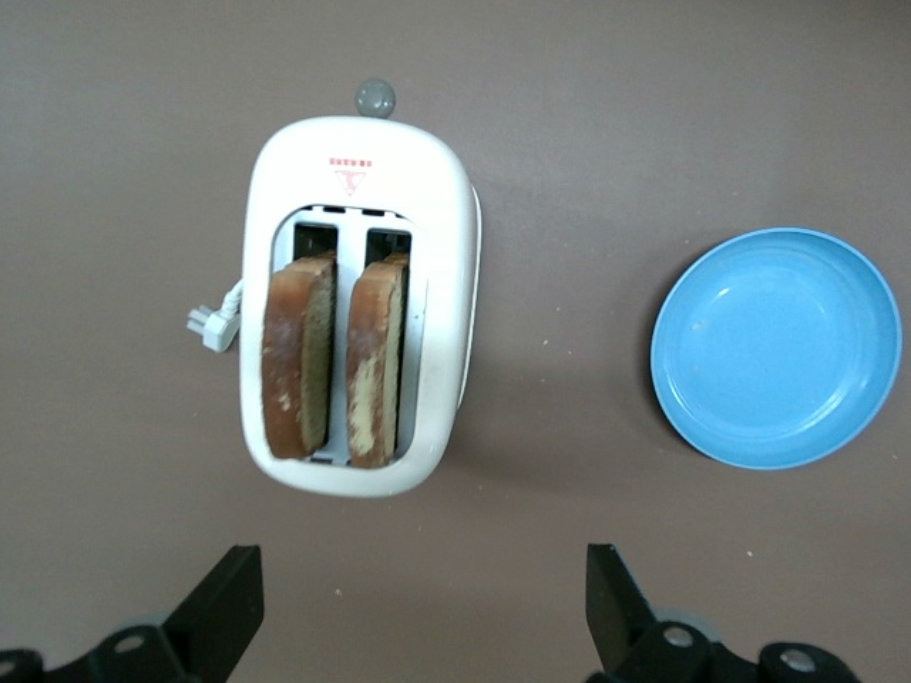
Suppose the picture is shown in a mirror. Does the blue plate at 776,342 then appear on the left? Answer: yes
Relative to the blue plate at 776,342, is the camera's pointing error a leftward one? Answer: yes
